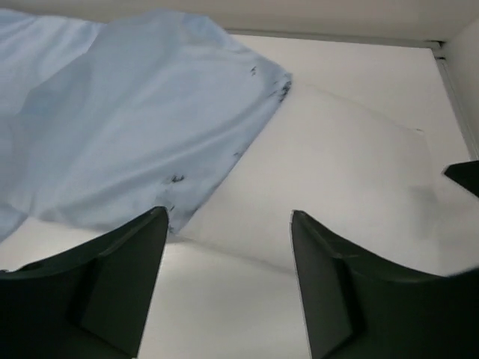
Which way must you shift to be aligned with the pillowcase at x=127, y=127: left or right?
=> left
Along the approach vector, what's the offset from the TCP to the pillowcase at x=127, y=127? I need it in inches.
=> 7.0
